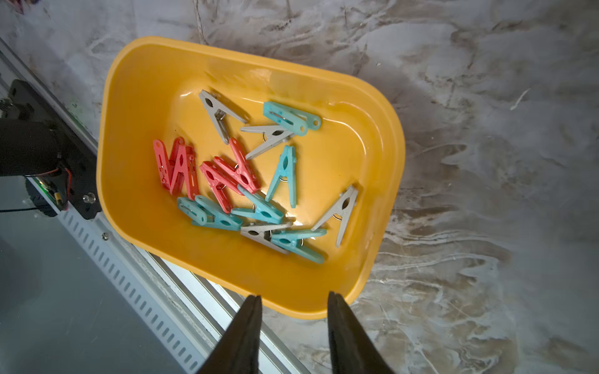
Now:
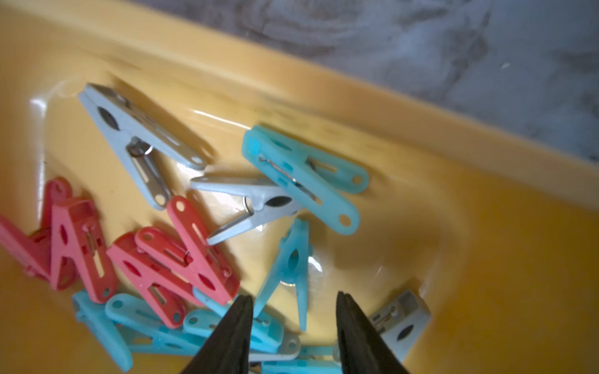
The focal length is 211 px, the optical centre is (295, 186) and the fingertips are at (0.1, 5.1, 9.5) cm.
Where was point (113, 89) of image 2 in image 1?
[210, 92]
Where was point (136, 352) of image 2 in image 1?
[206, 226]
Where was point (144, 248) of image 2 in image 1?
[217, 163]
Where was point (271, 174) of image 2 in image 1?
[274, 119]
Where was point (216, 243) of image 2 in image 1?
[249, 157]
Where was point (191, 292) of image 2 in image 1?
[236, 187]
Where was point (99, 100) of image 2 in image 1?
[206, 95]
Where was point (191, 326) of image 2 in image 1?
[234, 210]
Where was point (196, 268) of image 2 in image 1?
[240, 171]
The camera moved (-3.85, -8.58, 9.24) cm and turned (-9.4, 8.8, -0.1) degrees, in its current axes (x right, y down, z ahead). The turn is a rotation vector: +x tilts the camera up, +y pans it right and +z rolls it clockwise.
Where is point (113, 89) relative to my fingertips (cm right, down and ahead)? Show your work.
In image 1: (210, 92)
Lens distortion: small, but non-square pixels can throw off triangulation
Estimated depth ~ 9.6 cm
Right of the camera ~ -8.3 cm
Down from the camera ~ -4.1 cm
Offset = (right, down, depth) - fingertips = (-8.3, -4.1, 9.6) - (0.1, 5.1, 9.5) = (-8.4, -9.2, 0.1) cm
If I closed now, would that point be between the fingertips? no
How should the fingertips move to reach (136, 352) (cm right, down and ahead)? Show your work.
In image 1: (206, 226)
Lens distortion: small
With the camera's turn undone = (206, 226) rotated by (9.4, -8.8, 0.1) degrees = (167, 192)
Shift in y = 192 - 352 = -160 px
Pixels from centre = 192 - 186 = 6 px
Depth = (focal length * move down - pixels from centre * move ahead) / shift = (211 * (-8.58) - 6 * 9.24) / (-160) = (-1810.38 - 55.44) / (-160) = -1865.82 / (-160) = 11.7 cm
Right of the camera ~ -8.8 cm
Down from the camera ~ 8.6 cm
Offset = (right, down, depth) - fingertips = (-8.8, 8.6, 11.7) - (0.1, 5.1, 9.5) = (-8.9, 3.5, 2.2) cm
If I closed now, would that point be between the fingertips? no
